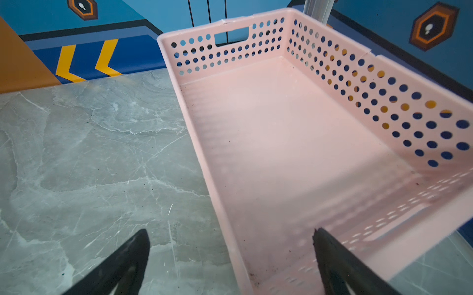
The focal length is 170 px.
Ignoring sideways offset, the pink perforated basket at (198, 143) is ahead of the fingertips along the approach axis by 6.6 cm.
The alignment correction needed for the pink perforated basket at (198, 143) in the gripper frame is 2.9 cm left and 2.4 cm up.
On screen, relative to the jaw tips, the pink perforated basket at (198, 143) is higher.
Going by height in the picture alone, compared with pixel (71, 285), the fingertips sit higher.
